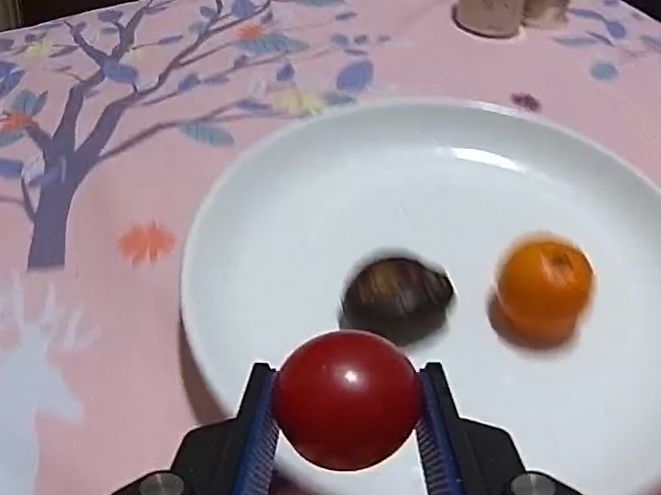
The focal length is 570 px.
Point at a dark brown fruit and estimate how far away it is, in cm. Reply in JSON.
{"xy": [397, 287], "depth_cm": 23.9}
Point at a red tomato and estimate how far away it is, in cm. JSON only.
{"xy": [347, 412], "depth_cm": 10.5}
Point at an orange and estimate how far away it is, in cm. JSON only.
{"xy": [544, 285], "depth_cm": 22.9}
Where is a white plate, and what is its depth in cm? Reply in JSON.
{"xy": [631, 207], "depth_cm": 29.3}
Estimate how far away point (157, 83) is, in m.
0.436
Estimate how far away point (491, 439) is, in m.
0.093
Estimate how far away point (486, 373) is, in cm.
23.5
